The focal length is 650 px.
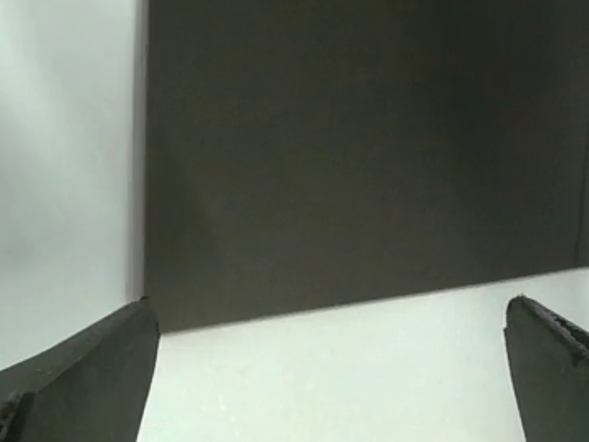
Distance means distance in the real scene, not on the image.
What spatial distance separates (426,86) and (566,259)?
139 mm

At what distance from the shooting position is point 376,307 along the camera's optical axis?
0.799ft

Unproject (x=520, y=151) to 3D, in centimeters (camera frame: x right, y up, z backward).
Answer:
(10.1, 3.1, -28.4)

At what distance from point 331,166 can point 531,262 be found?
5.33 inches

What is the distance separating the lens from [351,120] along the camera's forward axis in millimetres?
223

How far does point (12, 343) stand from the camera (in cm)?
16.8

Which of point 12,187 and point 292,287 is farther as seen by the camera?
point 292,287

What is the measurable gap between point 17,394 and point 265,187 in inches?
4.87

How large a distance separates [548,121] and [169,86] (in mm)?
189

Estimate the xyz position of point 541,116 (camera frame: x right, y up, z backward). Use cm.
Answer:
(11.4, 4.8, -29.1)

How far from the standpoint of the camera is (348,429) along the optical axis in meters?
0.244

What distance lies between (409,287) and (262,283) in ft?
0.230

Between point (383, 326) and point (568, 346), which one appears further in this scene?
point (383, 326)

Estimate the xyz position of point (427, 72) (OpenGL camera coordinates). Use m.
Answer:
(0.050, 0.056, -0.242)

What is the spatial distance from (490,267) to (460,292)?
0.021m

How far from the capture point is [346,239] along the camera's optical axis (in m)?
0.230

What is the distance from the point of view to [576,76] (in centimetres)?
30.3

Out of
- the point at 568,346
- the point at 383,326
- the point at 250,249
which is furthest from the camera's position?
the point at 383,326

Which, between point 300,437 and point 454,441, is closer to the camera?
point 300,437

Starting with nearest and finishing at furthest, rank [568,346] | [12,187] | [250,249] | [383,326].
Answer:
1. [568,346]
2. [12,187]
3. [250,249]
4. [383,326]

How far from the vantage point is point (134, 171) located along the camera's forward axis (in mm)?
181

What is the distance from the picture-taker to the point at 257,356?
0.214m

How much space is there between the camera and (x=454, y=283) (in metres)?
0.269
